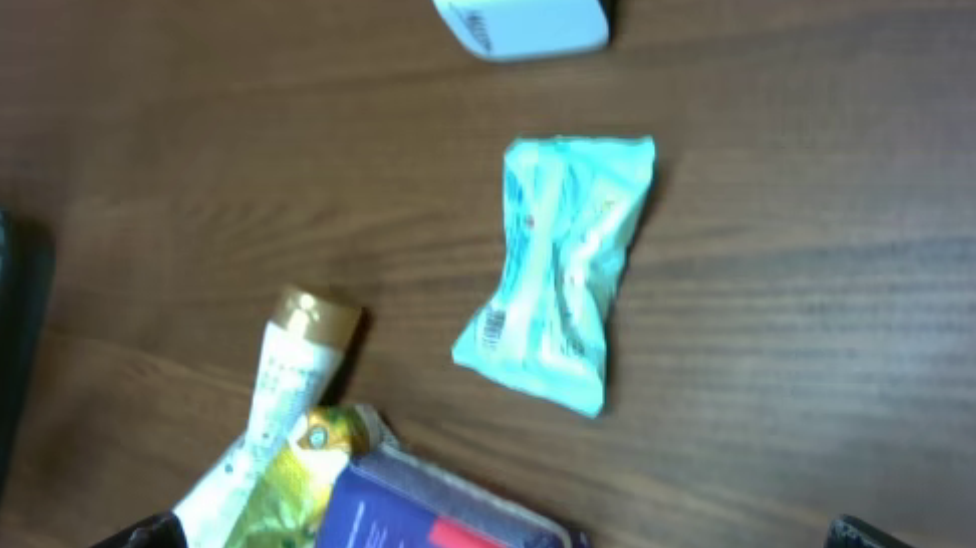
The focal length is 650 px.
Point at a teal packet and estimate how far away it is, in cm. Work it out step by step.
Location: (575, 187)
Edge pixels: (524, 392), (579, 139)
Size in pixels = √((579 − 524)² + (392 − 139)²) = 259 px
Real size ≈ 12.6 cm
Distance from the camera = focal length × real size / size in pixels = 650 × 12.6 / 259 = 31.6 cm
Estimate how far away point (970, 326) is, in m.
0.254
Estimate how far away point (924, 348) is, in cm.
26.0
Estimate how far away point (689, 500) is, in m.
0.293
